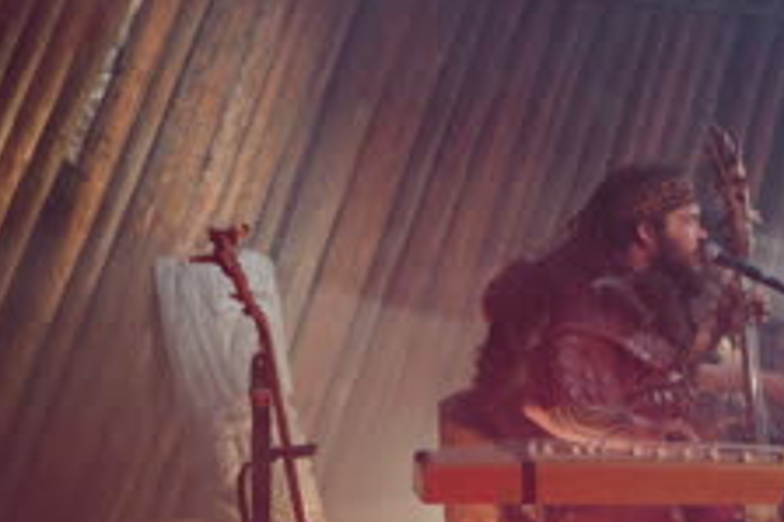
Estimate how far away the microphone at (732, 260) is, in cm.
292.6
